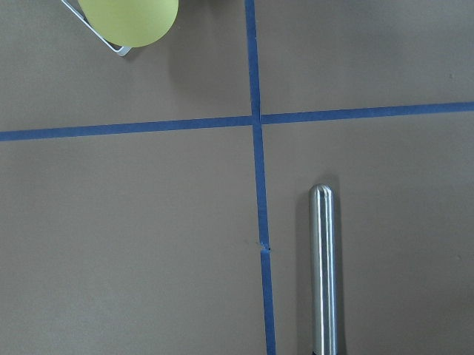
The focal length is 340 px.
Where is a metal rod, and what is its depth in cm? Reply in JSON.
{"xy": [321, 203], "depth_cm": 34.8}
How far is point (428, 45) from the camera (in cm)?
35.6
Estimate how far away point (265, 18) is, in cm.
35.5
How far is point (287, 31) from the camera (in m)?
0.355
